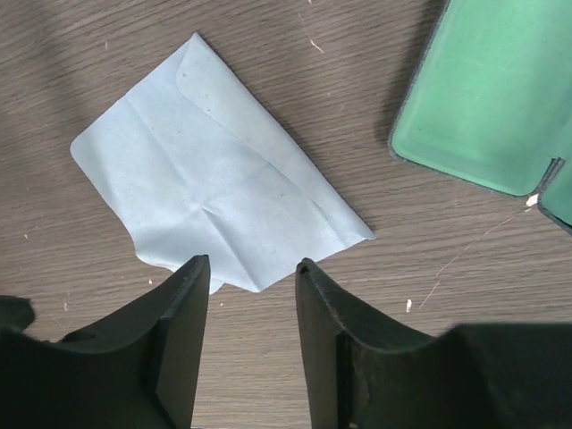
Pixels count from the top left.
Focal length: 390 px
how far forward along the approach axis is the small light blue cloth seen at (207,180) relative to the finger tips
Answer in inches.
2.9 inches more.

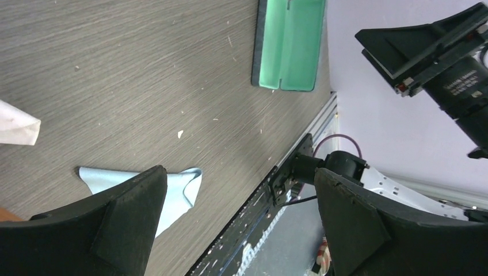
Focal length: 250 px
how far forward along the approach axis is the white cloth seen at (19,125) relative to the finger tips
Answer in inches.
1.6 inches more.

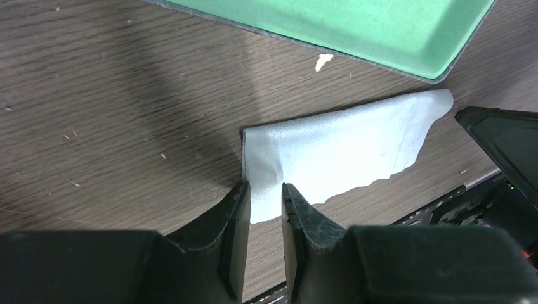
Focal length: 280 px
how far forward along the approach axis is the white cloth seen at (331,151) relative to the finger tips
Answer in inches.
0.9 inches more.

